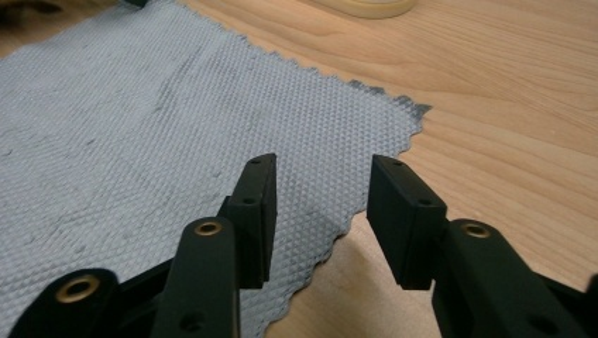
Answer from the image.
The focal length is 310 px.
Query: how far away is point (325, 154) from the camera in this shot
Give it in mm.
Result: Estimated at 147mm.
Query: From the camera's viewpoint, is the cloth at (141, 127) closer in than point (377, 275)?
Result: Nope.
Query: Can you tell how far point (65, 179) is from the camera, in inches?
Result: Roughly 6in.
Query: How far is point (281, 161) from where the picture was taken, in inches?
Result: Close to 6in.
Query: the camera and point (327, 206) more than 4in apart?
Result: Yep.
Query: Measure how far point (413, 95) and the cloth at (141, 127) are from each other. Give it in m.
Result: My estimate is 0.15m.
